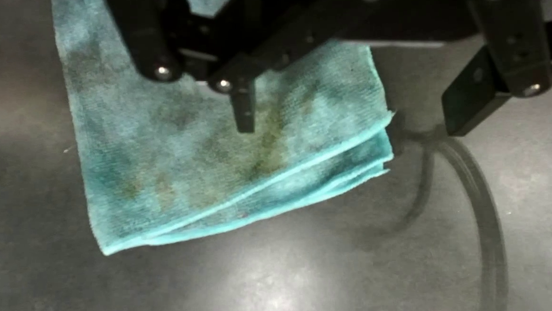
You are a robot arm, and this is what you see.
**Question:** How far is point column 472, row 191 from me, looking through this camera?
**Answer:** Around 192 mm.

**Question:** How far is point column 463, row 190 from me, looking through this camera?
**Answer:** Around 192 mm.

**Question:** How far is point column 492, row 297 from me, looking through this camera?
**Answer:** Around 201 mm.

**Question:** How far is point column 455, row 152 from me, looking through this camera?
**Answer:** Around 189 mm.

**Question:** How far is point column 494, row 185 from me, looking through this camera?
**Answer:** Around 191 mm.

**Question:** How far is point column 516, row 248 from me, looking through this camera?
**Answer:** Around 196 mm.

